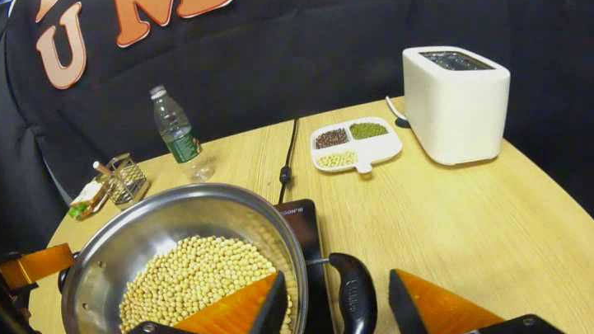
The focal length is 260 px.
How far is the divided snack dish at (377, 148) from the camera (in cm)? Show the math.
Physical span ≈ 15.5 cm
Opposite edges: (311, 155), (399, 138)
Span in pixels = sqrt((399 - 311)^2 + (155 - 138)^2) = 90 px
Distance = focal length * physical span / span in pixels = 260 * 15.5 / 90 = 44.8 cm
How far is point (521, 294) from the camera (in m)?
0.18
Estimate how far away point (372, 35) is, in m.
0.61
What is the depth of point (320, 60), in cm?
63.4
